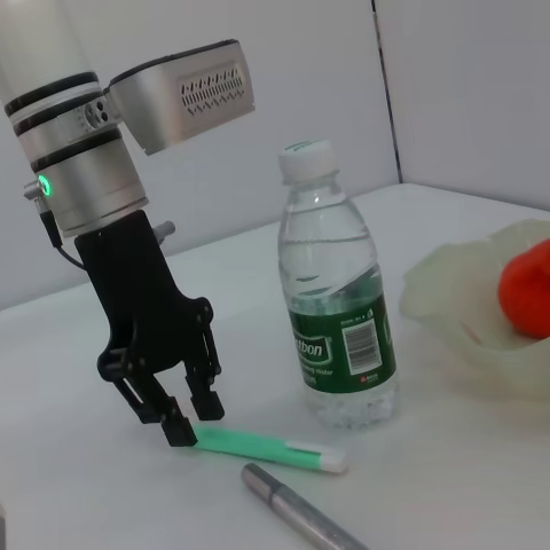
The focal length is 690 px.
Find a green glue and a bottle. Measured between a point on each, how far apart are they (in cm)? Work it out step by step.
Green glue: at (270, 449), depth ≈ 42.5 cm
Bottle: at (336, 315), depth ≈ 40.8 cm
Difference across the image ≈ 9.1 cm
Depth difference = 42.5 - 40.8 = 1.7 cm
Straight-line distance = √(difference across the image² + depth difference²) = √(9.1² + 1.7²) = 9.3 cm
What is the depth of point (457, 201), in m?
0.825
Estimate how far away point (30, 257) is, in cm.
86.6
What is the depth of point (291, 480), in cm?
40.4
